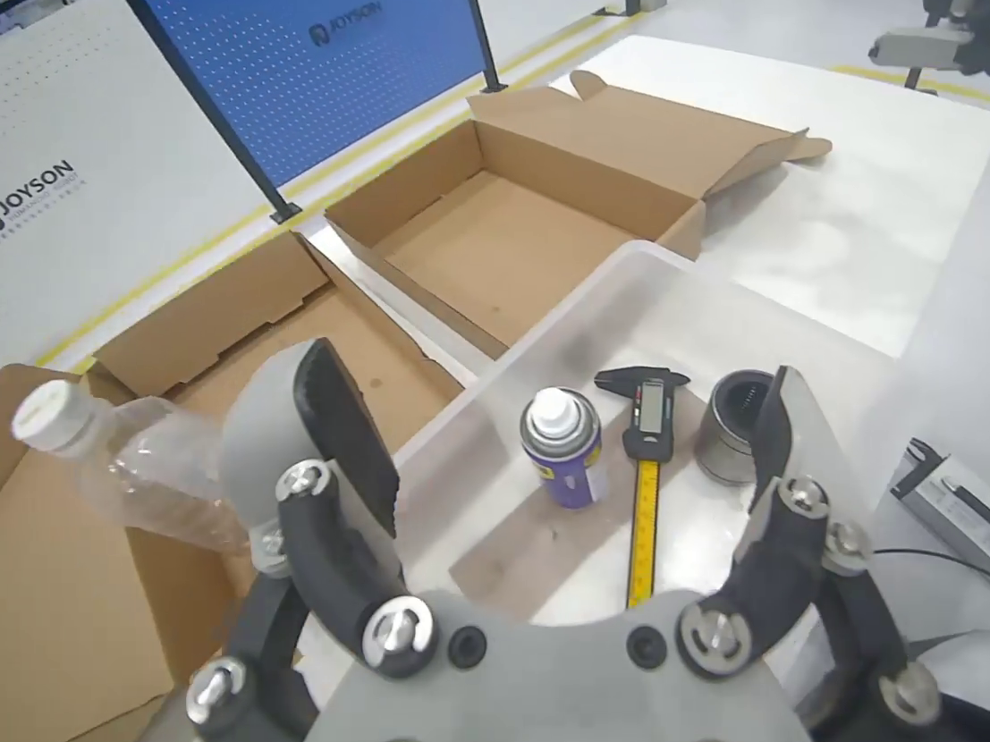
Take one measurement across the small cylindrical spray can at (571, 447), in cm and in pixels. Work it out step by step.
True size ≈ 4.0 cm
Opposite edges: (524, 450), (601, 446)
Size in the image = √((601 − 524)² + (450 − 446)²) = 77 px
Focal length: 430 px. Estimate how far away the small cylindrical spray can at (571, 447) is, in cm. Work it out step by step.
Distance = focal length × true size / size in the image = 430 × 4.0 / 77 = 22.3 cm
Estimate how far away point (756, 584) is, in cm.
7.0
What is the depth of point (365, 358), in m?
0.397
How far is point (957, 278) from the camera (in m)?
1.171
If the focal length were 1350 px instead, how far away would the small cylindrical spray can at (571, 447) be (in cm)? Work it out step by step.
Distance = focal length × true size / size in the image = 1350 × 4.0 / 77 = 70.1 cm
